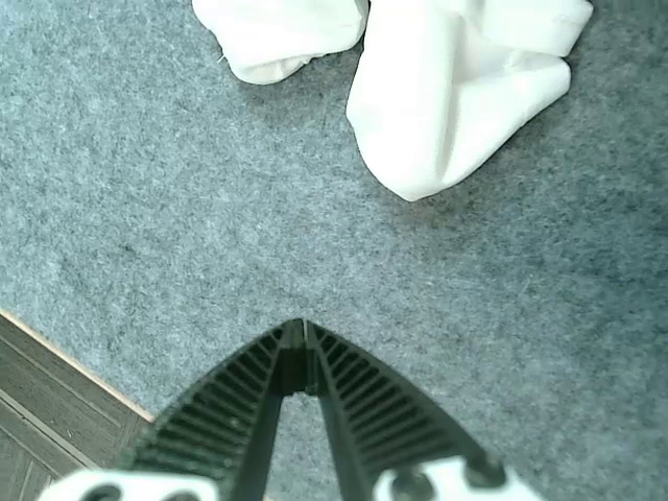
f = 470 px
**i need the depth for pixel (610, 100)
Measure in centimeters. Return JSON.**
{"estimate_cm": 17.5}

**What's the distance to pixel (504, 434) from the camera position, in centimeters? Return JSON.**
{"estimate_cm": 19.7}

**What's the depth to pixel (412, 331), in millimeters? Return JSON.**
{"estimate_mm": 207}

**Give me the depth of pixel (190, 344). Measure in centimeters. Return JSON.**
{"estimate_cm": 24.7}

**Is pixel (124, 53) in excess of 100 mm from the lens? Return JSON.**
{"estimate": true}

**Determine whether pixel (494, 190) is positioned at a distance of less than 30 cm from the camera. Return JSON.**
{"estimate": true}

